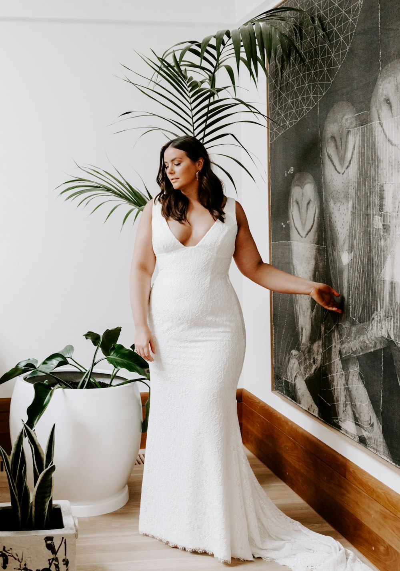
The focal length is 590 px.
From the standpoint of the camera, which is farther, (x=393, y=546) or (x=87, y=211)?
(x=87, y=211)

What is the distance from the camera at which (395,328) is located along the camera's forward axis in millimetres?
2000

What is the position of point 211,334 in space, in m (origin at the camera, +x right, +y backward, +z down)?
(0.04, -2.33, 0.19)

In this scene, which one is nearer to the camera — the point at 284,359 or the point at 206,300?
the point at 206,300

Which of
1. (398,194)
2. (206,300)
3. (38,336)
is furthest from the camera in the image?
(38,336)

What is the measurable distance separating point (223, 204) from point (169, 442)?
3.24 ft

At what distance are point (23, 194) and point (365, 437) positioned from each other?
2.34 meters

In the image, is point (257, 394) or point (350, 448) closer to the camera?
point (350, 448)

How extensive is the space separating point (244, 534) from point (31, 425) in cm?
96

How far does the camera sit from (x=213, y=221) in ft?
7.77

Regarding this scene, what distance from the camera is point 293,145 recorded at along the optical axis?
2.80m

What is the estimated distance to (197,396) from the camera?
7.54 ft

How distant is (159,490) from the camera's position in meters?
2.41

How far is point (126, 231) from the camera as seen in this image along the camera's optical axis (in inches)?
141

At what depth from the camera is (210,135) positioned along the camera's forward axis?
3.75 m

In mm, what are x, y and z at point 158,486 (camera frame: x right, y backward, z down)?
(-171, -2420, 821)

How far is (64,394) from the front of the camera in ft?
8.54

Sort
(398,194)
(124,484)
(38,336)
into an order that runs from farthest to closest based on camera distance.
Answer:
(38,336)
(124,484)
(398,194)

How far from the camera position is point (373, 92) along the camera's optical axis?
208 centimetres

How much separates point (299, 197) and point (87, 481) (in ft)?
5.26

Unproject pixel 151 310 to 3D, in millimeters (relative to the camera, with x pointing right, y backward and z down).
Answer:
(-203, -2449, 105)

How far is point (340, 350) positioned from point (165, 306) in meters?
0.73

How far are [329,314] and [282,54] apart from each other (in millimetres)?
1274
